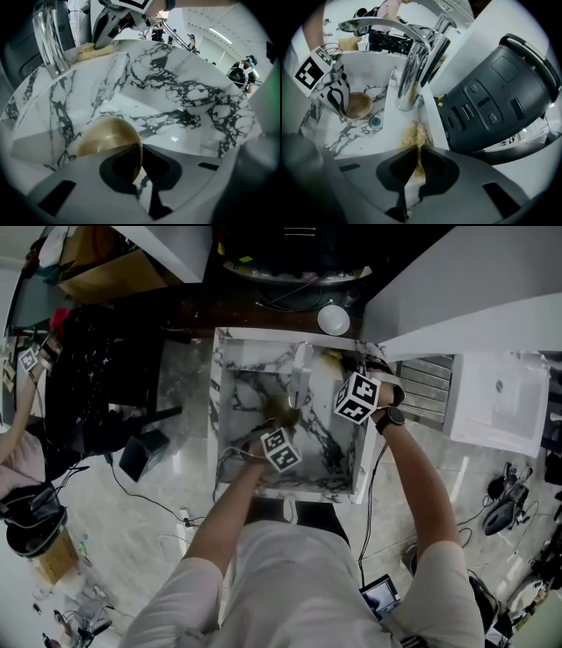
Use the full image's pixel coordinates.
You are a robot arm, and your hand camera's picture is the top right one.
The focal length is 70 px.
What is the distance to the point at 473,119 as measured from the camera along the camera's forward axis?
0.365 meters

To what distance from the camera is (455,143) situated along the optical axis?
498 millimetres

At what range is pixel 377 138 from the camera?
208mm

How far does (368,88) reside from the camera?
0.274m

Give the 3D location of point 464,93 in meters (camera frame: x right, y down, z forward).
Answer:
(0.327, -0.143, 0.426)

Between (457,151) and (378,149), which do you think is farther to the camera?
(457,151)

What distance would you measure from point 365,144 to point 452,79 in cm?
83.6

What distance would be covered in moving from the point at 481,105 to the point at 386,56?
55.4cm

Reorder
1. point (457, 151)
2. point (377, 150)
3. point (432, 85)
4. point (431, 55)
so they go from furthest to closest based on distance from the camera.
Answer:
1. point (432, 85)
2. point (457, 151)
3. point (377, 150)
4. point (431, 55)

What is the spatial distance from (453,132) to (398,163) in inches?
21.75

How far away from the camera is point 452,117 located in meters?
0.528

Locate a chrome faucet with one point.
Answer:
(413,56)

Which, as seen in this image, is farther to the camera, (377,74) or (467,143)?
(467,143)

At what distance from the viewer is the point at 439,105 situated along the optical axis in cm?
67.2

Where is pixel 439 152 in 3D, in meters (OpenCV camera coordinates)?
(0.025, 0.052, 0.077)

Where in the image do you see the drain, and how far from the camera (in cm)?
[375,121], 22.9 cm

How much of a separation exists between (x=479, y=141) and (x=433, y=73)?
0.762 metres

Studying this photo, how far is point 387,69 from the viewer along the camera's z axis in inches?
9.30

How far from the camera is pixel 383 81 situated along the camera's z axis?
0.925 ft

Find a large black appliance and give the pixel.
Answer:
[492, 100]
